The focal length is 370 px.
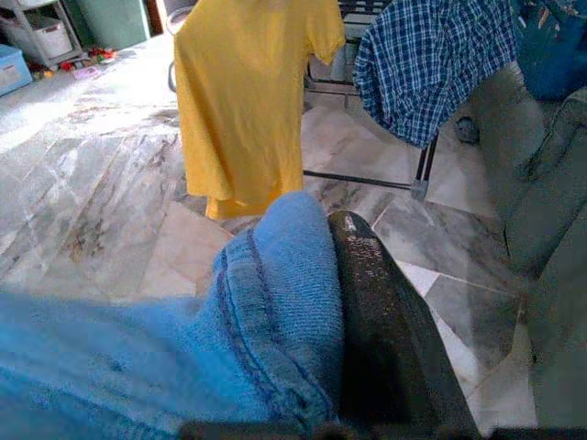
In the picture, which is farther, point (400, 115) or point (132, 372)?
point (400, 115)

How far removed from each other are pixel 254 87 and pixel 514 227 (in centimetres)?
78.7

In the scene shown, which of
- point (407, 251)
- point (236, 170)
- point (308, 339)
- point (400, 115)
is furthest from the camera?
point (407, 251)

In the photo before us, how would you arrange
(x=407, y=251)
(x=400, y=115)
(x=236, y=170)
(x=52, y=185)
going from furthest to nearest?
(x=52, y=185)
(x=407, y=251)
(x=236, y=170)
(x=400, y=115)

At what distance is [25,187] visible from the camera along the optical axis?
133.3 cm

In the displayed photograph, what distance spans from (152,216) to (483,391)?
41.15 inches

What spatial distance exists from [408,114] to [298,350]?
679mm

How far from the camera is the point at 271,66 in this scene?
0.727 metres

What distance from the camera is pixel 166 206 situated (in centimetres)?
124.8

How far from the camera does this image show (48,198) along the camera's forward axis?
4.237ft

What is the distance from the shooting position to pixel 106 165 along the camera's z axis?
1.413m

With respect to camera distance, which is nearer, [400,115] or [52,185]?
[400,115]

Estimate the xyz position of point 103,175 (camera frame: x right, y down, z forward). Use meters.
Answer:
(-0.700, -0.158, 1.369)

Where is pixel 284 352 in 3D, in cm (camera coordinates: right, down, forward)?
(-0.1, 2.2, 6.1)

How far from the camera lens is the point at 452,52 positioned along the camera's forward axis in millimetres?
628

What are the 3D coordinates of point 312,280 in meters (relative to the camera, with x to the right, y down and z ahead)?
(0.004, 0.012, 0.069)

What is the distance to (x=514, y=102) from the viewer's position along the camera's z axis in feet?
3.308

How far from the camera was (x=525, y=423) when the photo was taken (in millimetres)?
775

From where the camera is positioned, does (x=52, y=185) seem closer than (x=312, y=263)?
No

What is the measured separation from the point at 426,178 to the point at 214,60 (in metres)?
0.788

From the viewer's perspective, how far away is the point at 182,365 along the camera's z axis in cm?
6.7

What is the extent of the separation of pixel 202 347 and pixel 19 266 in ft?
4.251

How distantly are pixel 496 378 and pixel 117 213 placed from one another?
1179 mm
